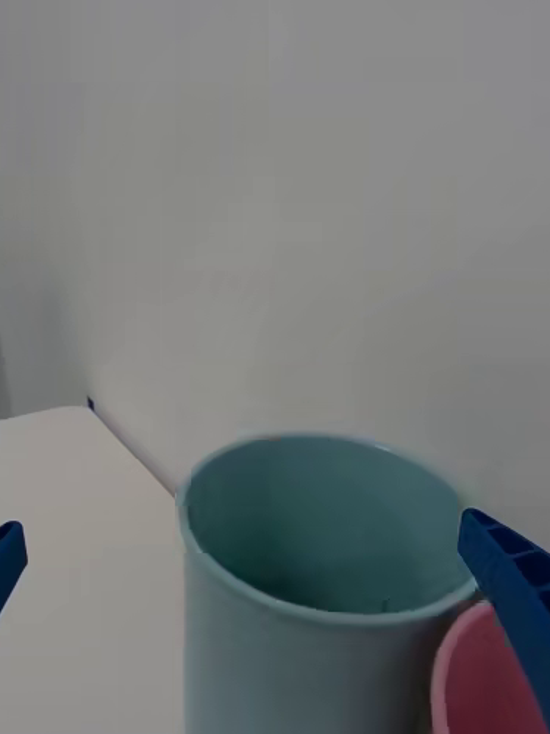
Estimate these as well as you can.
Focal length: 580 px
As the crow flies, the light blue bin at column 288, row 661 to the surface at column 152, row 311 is 48.1 cm.
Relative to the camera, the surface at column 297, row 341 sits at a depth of 46.1 cm.
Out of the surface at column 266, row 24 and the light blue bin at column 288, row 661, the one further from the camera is the surface at column 266, row 24.
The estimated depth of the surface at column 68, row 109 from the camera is 78.0 cm.
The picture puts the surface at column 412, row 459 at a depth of 36.9 cm.
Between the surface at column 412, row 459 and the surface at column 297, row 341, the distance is 13.9 cm.
